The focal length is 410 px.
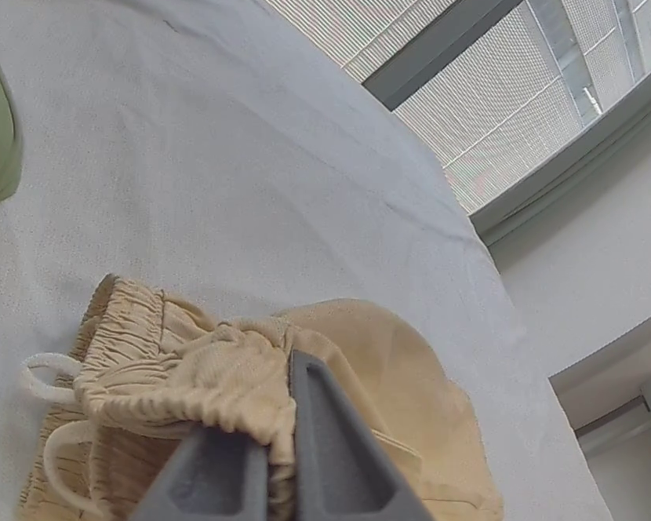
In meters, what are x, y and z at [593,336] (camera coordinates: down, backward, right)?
(0.401, -1.758, 1.221)

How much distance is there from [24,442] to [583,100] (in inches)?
87.44

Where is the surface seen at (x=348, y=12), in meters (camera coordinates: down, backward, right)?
(-0.820, -1.202, 0.098)

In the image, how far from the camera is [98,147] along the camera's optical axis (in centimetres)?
26.8

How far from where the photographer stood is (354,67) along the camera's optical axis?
1396 millimetres

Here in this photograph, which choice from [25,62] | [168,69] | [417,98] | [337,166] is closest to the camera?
[25,62]

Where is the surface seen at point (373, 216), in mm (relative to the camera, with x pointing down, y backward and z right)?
(-68, -657, 78)

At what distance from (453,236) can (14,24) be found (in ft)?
3.34

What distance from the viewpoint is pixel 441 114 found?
5.097ft

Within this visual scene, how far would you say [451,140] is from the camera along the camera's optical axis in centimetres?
169.0

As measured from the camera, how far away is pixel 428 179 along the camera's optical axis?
1.22 meters

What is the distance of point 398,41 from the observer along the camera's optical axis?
52.87 inches

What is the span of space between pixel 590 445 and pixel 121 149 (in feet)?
8.66

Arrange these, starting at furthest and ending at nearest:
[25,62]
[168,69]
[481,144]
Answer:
[481,144], [168,69], [25,62]

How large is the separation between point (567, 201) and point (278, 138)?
1909 mm

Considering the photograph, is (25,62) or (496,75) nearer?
(25,62)

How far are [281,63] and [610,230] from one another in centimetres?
181.8

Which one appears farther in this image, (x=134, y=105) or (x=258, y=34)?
(x=258, y=34)

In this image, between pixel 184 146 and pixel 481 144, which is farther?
pixel 481 144

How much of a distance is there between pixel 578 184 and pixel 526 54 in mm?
803

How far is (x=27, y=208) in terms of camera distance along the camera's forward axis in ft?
0.67

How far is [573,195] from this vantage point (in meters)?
1.91

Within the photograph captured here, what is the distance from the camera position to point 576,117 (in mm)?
1761
